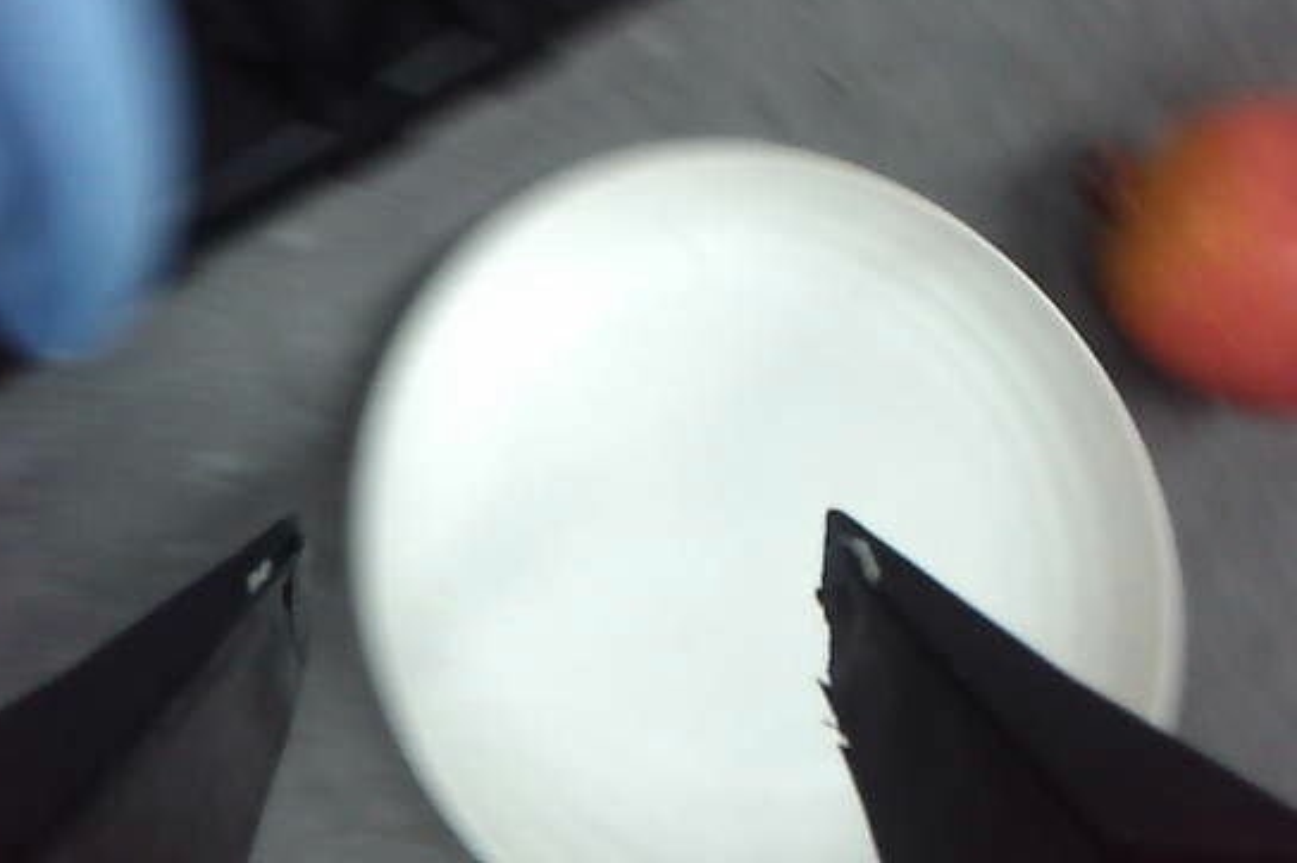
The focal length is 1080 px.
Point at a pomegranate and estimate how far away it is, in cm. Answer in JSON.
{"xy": [1198, 241], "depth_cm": 27.4}
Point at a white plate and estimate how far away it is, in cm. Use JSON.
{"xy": [702, 344], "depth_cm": 30.7}
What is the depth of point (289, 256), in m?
0.31
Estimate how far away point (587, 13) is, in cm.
33.4
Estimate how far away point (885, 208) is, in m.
0.30
